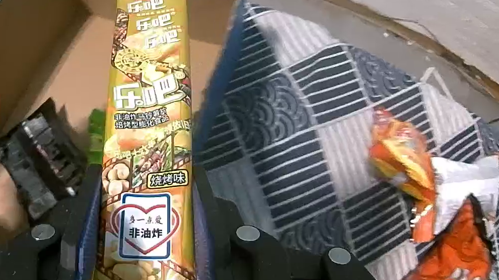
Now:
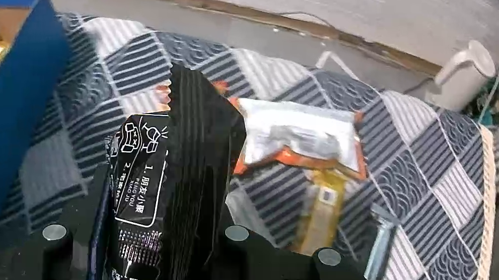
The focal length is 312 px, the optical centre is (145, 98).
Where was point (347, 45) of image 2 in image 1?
[447, 64]
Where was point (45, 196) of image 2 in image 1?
hidden
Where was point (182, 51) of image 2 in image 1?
[375, 76]
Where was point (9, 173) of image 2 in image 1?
hidden
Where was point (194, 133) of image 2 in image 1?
moved
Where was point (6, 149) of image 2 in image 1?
hidden
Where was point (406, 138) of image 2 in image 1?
out of view
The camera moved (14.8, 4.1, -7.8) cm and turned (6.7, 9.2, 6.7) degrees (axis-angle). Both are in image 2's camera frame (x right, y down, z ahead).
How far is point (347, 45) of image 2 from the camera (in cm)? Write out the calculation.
Same point in image 1: (447, 64)
Lens distortion: too large to triangulate
Depth: about 80.0 cm
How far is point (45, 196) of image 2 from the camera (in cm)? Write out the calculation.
Same point in image 1: hidden, so can't triangulate
Depth: about 30.2 cm
